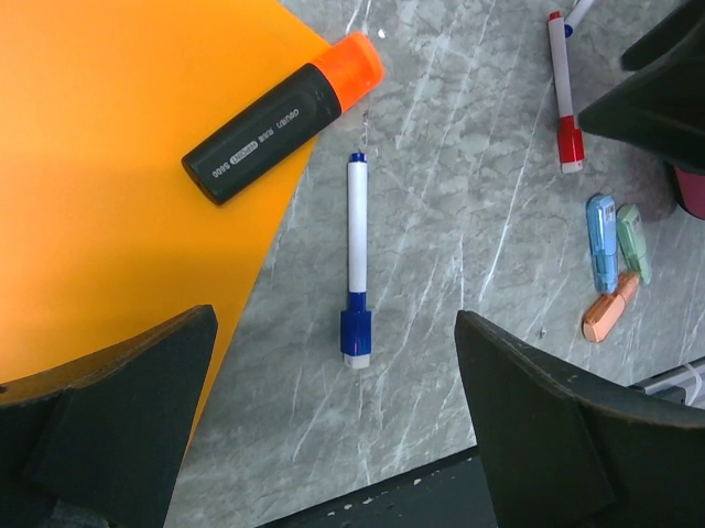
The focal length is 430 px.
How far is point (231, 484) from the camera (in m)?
0.21
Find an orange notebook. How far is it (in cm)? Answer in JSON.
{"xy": [114, 87], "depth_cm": 16.2}
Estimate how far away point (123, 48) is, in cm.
16.3
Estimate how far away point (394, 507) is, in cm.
26.3
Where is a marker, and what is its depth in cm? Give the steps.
Position in the image: (356, 319)
Edge pixels: (355, 153), (355, 369)
Apparent span = 369 - 153 = 216 px
Real span ≈ 11.1 cm
Depth = focal length · real span / apparent span = 430 · 11.1 / 216 = 22.1 cm
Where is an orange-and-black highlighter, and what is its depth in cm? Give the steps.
Position in the image: (310, 99)
Edge pixels: (268, 93), (305, 142)
Apparent span = √((305 - 268)² + (142 - 93)²) = 61 px
Real span ≈ 2.6 cm
Depth = focal length · real span / apparent span = 430 · 2.6 / 61 = 18.3 cm
